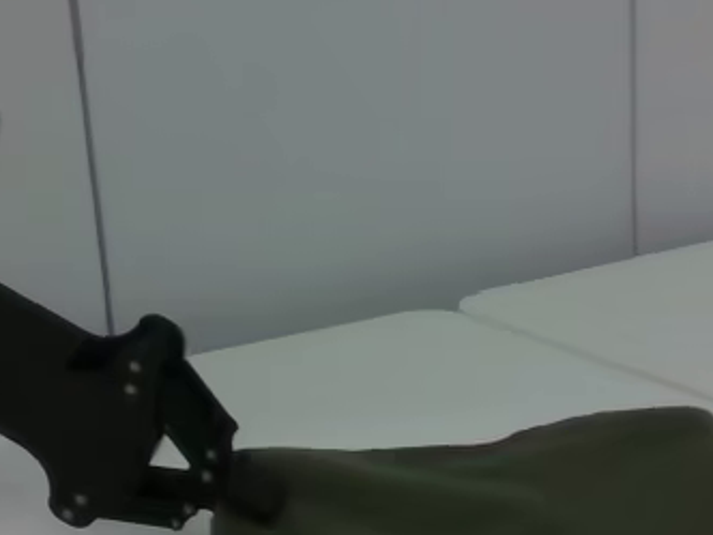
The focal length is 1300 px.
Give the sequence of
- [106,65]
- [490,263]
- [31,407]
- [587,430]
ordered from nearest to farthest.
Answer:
[31,407] → [587,430] → [106,65] → [490,263]

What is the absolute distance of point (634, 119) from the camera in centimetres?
95.4

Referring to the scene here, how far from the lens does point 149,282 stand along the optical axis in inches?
32.63

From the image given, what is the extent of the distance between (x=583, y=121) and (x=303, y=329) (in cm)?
25.0

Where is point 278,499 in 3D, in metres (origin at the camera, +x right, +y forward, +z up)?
(-0.030, 0.502, -0.090)

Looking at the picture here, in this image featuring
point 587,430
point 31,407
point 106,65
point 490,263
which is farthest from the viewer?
point 490,263

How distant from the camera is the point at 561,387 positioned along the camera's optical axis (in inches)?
26.97

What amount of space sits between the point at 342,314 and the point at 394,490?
0.38 metres

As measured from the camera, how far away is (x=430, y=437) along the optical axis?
0.63m

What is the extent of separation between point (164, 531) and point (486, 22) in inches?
18.72

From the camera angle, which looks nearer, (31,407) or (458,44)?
(31,407)

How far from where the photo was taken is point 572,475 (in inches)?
21.22

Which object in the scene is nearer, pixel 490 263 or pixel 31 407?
pixel 31 407

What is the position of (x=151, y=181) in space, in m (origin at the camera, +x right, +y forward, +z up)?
(-0.130, 0.817, 0.055)

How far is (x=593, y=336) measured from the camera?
2.525ft

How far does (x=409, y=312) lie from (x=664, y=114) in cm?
25.9

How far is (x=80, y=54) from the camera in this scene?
78.6 centimetres

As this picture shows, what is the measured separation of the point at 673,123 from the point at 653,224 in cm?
7.5

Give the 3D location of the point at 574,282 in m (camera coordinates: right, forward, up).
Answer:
(0.147, 0.896, -0.010)

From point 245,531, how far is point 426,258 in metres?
0.43

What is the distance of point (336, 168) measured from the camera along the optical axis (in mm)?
867

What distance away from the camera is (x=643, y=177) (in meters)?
0.97
